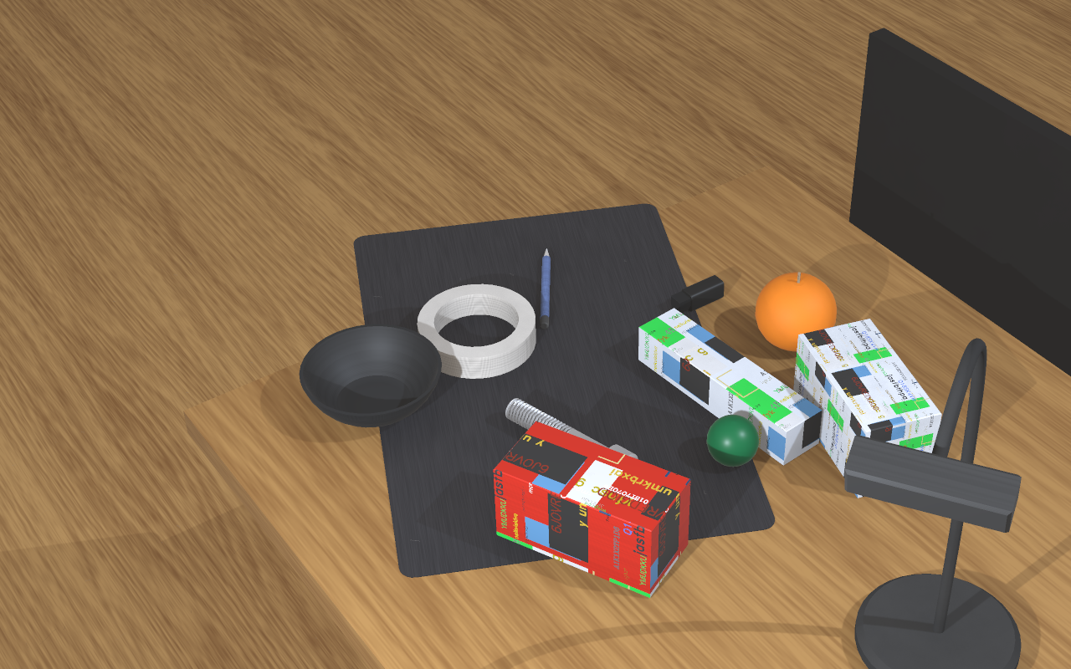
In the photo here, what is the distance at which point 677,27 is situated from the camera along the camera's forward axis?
3.888 meters

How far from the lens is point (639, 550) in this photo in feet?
4.276

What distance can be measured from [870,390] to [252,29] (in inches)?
109.53

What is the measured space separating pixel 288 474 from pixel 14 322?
5.994 ft

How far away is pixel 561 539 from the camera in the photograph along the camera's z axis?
1345 mm

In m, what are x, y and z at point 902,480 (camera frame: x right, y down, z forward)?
(0.196, 0.078, 0.933)

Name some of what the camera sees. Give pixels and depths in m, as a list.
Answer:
- box (862, 390): 1.400 m

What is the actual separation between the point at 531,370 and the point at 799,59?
2.378 metres

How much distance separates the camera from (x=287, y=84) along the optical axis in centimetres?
373.8

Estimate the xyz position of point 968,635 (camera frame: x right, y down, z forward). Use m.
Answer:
(0.316, 0.219, 1.271)

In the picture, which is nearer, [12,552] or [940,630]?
[940,630]

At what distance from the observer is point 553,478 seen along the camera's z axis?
1330mm

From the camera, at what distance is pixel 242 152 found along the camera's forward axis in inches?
139.09

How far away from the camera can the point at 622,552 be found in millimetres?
1315

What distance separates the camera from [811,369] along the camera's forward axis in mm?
1447

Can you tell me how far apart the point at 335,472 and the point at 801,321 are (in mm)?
421

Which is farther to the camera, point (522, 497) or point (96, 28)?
point (96, 28)

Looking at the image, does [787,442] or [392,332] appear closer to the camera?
[787,442]
